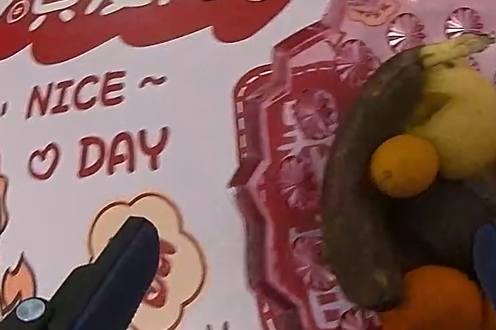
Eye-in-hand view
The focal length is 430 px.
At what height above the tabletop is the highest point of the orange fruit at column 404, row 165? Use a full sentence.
Measured up from the tabletop, the highest point of the orange fruit at column 404, row 165 is at 7.5 centimetres.
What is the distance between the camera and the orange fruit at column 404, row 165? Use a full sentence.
The distance from the camera to the orange fruit at column 404, row 165 is 18.8 centimetres.
